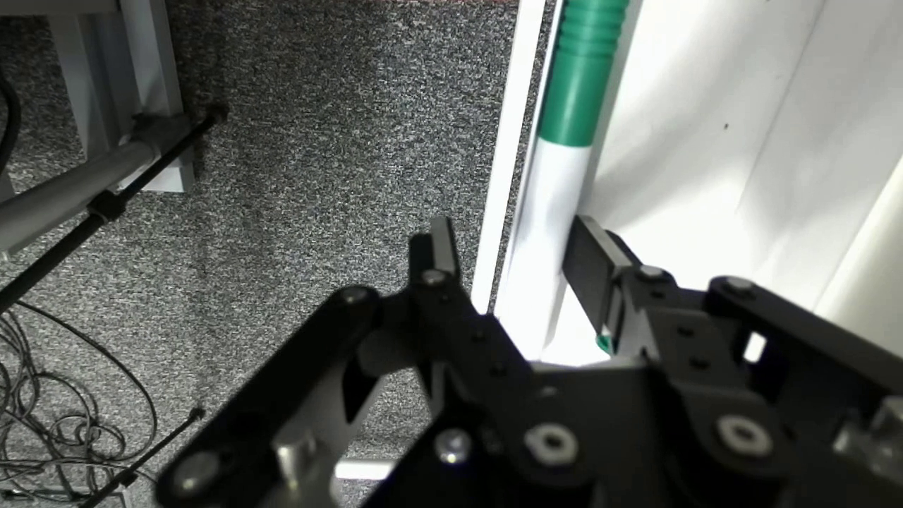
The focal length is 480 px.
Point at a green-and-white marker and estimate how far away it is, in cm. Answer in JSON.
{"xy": [547, 180], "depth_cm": 15.4}
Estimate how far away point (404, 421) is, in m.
1.109
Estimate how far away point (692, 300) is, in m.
0.127
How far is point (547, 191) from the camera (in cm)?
15.8
